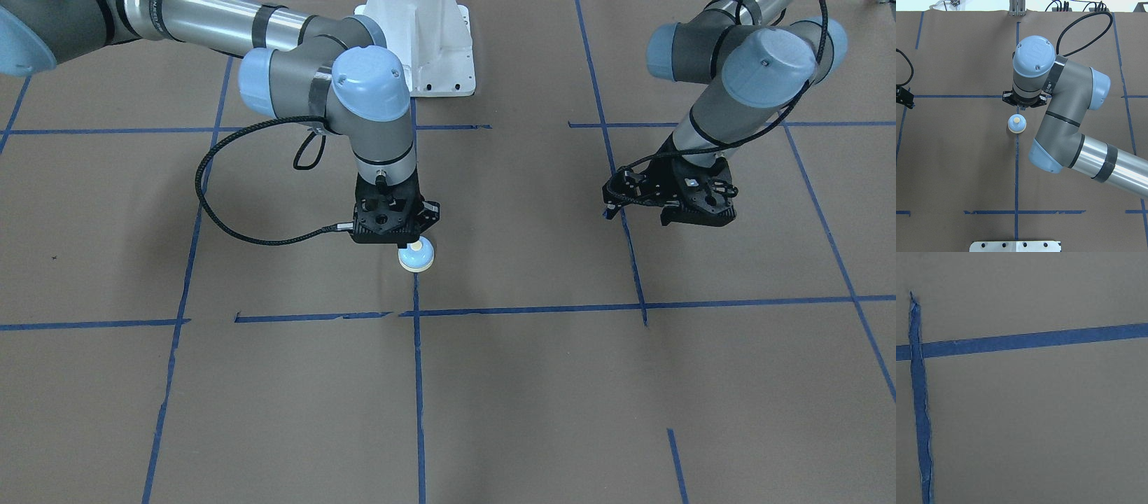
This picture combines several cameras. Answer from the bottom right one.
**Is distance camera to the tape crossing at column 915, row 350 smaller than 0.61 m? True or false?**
True.

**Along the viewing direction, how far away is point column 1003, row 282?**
Roughly 0.289 m.

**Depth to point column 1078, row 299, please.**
Roughly 0.295 m.

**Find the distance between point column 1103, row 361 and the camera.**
Roughly 0.297 m.

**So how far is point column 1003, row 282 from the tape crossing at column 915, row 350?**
Roughly 0.077 m.

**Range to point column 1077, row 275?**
Roughly 0.295 m.

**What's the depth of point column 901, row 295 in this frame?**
Roughly 0.280 m.

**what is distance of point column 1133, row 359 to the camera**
Roughly 0.299 m.

